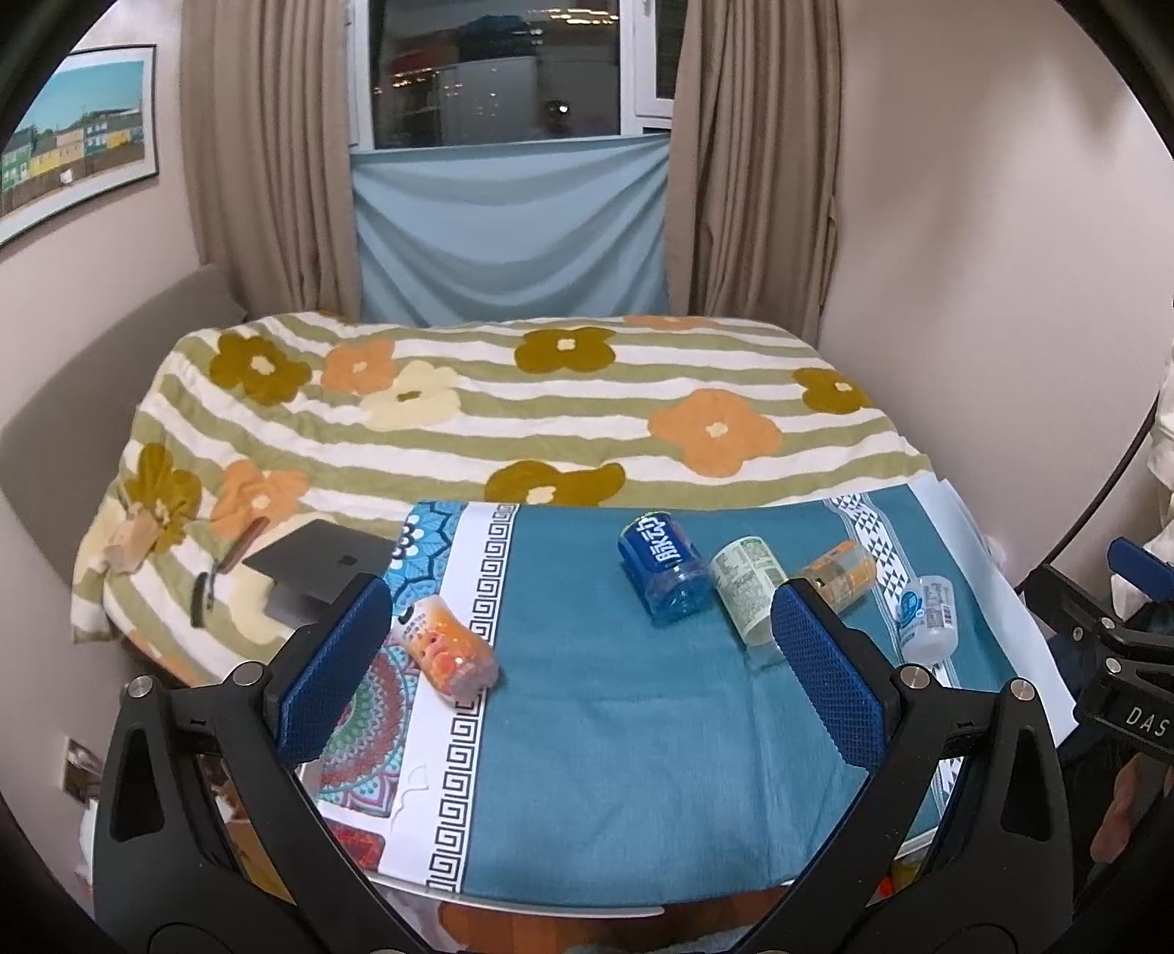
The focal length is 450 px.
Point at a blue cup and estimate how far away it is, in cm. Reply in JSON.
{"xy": [664, 569], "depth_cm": 37.6}
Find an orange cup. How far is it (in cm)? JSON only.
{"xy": [841, 573], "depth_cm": 35.7}
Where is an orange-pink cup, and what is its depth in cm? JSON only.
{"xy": [444, 646], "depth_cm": 31.6}
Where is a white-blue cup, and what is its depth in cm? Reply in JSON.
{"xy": [928, 609], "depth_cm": 31.5}
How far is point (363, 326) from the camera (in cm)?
131.2
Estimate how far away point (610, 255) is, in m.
1.499
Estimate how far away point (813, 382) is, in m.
1.076
